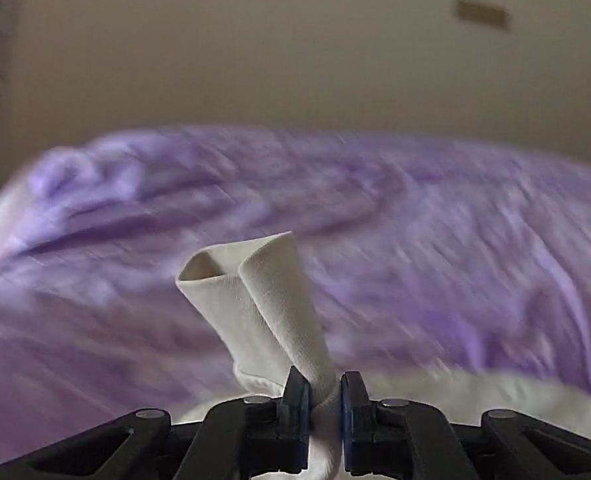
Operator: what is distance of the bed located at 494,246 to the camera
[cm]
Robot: 76.3 centimeters
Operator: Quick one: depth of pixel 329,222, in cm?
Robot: 77.3 centimeters
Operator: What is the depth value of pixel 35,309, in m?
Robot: 0.448 meters
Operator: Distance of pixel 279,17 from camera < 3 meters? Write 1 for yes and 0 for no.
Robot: 1
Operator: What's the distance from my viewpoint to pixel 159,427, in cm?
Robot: 9.0 centimeters
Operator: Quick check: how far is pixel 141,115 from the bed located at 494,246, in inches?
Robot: 58.4 inches
